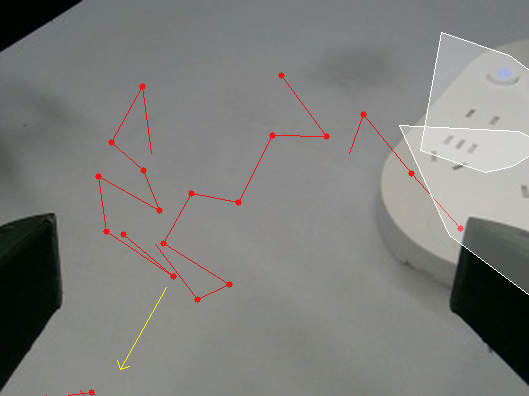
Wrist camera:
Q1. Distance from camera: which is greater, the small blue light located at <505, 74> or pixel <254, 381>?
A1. The small blue light located at <505, 74>.

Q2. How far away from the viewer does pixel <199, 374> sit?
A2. About 21.0 cm.

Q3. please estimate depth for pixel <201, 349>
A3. About 21.8 cm.

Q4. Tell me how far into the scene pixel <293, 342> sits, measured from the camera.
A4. About 21.3 cm.

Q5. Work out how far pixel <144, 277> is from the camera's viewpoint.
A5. About 25.1 cm.

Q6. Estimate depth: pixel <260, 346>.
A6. About 21.4 cm.

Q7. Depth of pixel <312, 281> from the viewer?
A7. About 23.1 cm.

